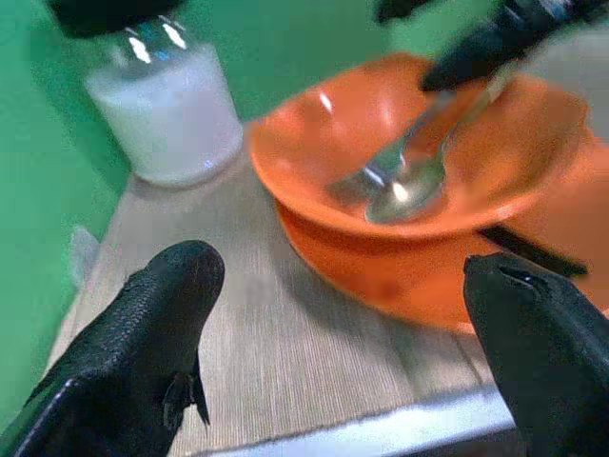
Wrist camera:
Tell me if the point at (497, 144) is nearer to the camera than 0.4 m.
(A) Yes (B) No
(A)
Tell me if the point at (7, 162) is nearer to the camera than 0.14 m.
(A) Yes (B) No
(B)
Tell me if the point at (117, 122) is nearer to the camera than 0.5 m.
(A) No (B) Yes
(B)
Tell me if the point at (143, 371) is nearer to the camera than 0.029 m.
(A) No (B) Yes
(A)
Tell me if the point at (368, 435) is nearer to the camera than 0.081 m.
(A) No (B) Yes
(A)
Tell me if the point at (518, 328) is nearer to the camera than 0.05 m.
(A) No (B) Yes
(A)
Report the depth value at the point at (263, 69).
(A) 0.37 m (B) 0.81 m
(A)
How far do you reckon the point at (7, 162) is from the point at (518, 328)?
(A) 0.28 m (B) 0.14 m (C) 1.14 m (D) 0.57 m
(A)
